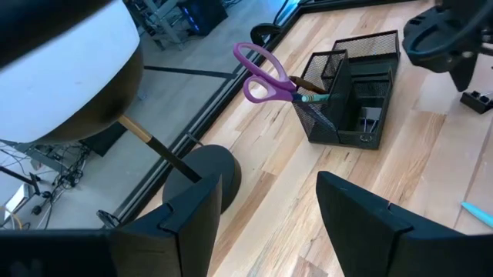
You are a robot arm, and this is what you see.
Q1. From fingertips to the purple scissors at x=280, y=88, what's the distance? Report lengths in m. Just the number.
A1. 0.239

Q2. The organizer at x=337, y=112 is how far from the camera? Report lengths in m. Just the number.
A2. 0.359

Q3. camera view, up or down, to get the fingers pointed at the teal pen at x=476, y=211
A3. down

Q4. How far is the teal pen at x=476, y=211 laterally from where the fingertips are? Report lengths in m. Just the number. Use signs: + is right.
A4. 0.223

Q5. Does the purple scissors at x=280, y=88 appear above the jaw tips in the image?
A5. yes

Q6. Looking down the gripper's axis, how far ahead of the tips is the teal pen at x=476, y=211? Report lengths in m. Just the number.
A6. 0.117

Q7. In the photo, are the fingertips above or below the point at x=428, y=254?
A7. above

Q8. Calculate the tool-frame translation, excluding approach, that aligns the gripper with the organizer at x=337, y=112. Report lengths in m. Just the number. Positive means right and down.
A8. [0.118, 0.029]

